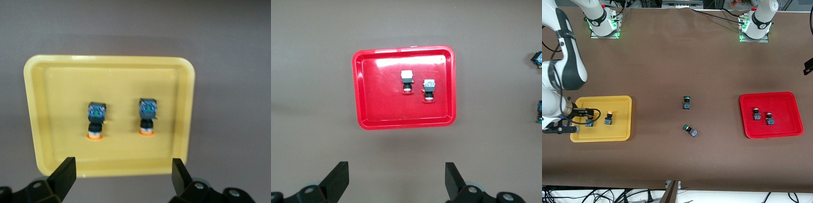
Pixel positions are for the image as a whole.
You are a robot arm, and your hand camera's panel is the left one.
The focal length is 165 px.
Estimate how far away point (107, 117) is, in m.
0.370
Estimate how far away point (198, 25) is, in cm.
33.9
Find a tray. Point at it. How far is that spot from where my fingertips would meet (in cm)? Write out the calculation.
Where the fingertips would meet: at (125, 161), depth: about 16.4 cm
Tray: at (64, 110), depth: about 35.7 cm
Ahead = object depth - fingertip depth = 35.7 - 16.4 = 19.3 cm
Right of the fingertips: about -14.8 cm
Down from the fingertips: about -4.2 cm
Total distance = sqrt(ahead^2 + right^2 + down^2) = sqrt(19.3^2 + (-14.8)^2 + (-4.2)^2) = 24.7 cm
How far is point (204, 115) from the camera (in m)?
0.387
